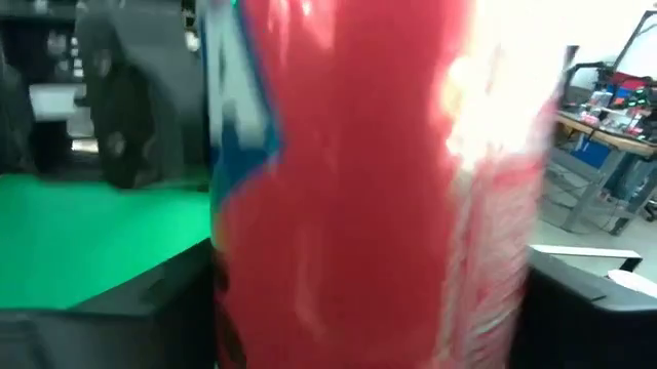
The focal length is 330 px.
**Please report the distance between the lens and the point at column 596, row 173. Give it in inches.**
approximately 104.5in

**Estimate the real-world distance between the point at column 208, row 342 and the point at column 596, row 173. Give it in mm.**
approximately 3394mm

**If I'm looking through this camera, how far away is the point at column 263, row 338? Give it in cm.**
approximately 6.4cm

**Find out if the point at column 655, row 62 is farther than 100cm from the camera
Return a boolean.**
true

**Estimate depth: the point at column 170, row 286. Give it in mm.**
approximately 64mm

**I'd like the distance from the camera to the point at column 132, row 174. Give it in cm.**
approximately 11.1cm

